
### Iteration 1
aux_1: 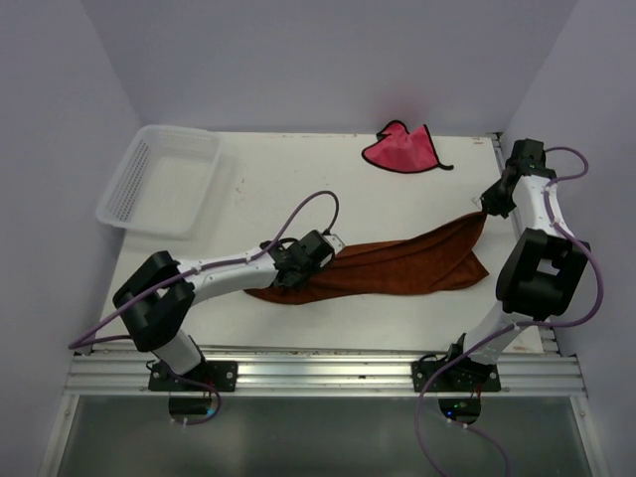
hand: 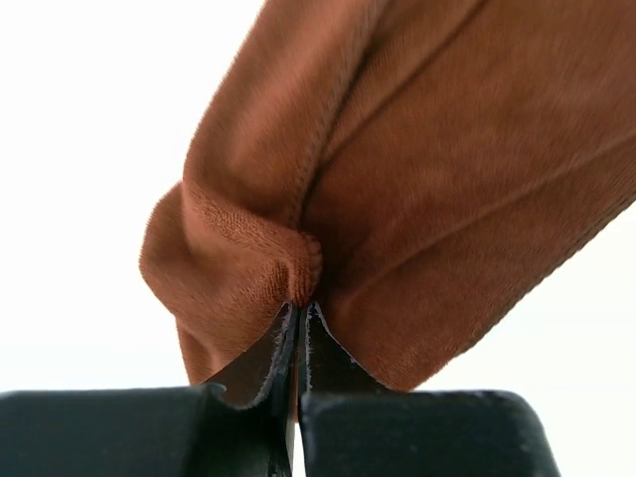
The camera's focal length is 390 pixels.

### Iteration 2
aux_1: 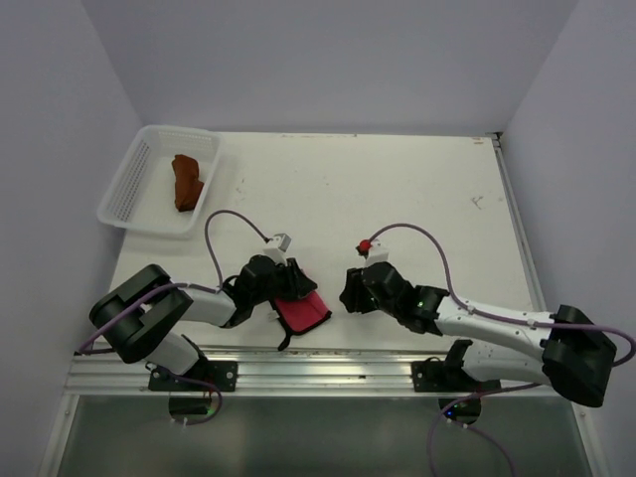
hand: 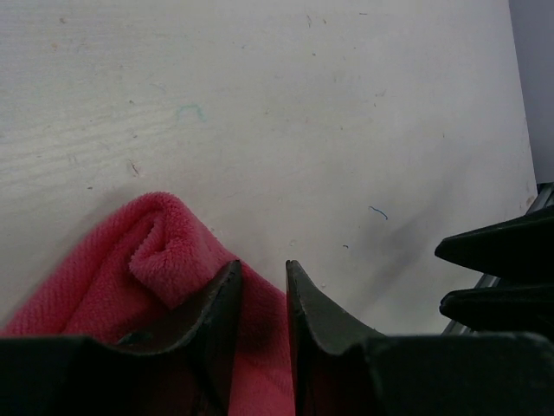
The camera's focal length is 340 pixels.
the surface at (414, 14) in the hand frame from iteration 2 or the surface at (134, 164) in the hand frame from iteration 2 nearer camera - The surface at (134, 164) in the hand frame from iteration 2.
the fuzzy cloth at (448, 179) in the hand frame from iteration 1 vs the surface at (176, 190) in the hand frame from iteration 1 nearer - The fuzzy cloth at (448, 179) in the hand frame from iteration 1.
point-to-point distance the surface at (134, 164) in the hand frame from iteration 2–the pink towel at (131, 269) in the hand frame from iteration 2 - 42mm.
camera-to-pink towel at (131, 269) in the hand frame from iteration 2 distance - 123mm.
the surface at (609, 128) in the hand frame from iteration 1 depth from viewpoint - 125mm.
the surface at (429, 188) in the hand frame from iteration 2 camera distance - 297mm.
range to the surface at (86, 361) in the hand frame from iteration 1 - 264mm.
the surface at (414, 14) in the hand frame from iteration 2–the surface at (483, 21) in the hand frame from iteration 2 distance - 187mm.
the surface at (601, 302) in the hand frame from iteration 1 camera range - 147mm.
